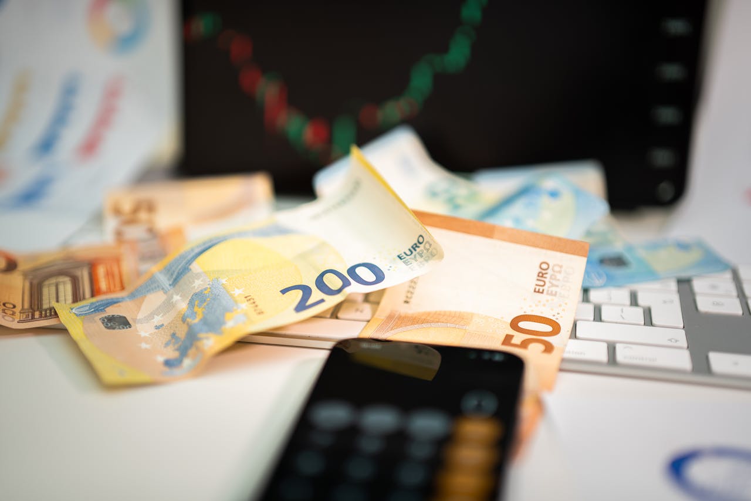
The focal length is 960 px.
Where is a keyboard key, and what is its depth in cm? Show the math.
Position in the image: (632, 334)
Endpoints: (576, 329), (687, 342)
Span in the image = sqrt((687 - 576)**2 + (342 - 329)**2) = 112 px
Actual span ~ 4.1 cm
Depth = focal length * actual span / span in the image = 960 * 4.1 / 112 = 35.1 cm
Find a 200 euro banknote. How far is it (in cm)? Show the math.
Position in the image: (253, 281)
Endpoints: (82, 350), (412, 215)
Span in the image = sqrt((412 - 82)**2 + (350 - 215)**2) = 357 px
Actual span ~ 13.7 cm
Depth = focal length * actual span / span in the image = 960 * 13.7 / 357 = 36.8 cm
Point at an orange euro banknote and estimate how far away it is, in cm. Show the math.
Position in the image: (493, 299)
Endpoints: (389, 288), (571, 319)
Span in the image = sqrt((571 - 389)**2 + (319 - 288)**2) = 185 px
Actual span ~ 7.1 cm
Depth = focal length * actual span / span in the image = 960 * 7.1 / 185 = 36.8 cm
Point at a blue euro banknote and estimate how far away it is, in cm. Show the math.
Position in the image: (649, 262)
Endpoints: (585, 270), (726, 262)
Span in the image = sqrt((726 - 585)**2 + (270 - 262)**2) = 141 px
Actual span ~ 6.0 cm
Depth = focal length * actual span / span in the image = 960 * 6.0 / 141 = 40.9 cm
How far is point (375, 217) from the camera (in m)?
0.395
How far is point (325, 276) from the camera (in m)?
0.373
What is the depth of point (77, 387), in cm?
33.0
